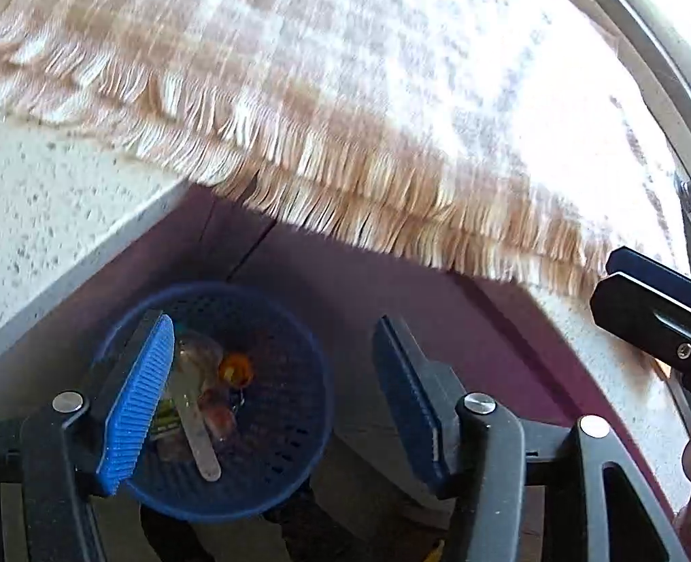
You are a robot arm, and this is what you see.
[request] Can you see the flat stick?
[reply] Yes.
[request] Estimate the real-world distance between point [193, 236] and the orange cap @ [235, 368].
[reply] 10.5 in.
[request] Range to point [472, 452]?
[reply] 2.9 in.
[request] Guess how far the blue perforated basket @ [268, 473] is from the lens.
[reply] 17.3 in.
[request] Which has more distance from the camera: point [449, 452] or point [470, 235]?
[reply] Point [470, 235].
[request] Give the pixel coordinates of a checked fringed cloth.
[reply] [303, 10]
